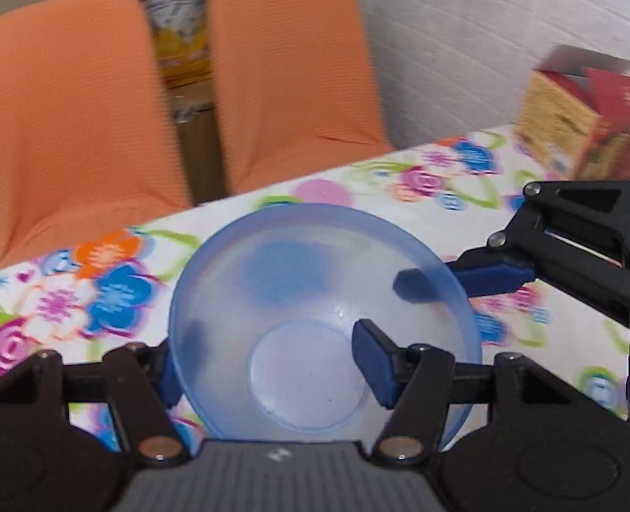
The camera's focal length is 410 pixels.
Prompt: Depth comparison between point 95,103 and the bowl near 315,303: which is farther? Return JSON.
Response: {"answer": "point 95,103"}

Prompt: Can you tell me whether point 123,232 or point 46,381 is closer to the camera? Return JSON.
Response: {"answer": "point 46,381"}

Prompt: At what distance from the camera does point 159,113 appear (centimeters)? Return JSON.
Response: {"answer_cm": 62.7}

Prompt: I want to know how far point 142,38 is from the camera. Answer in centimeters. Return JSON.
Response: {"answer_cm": 56.3}

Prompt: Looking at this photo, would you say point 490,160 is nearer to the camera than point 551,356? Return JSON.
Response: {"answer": false}

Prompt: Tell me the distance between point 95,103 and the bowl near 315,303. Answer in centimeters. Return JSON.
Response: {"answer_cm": 62.6}

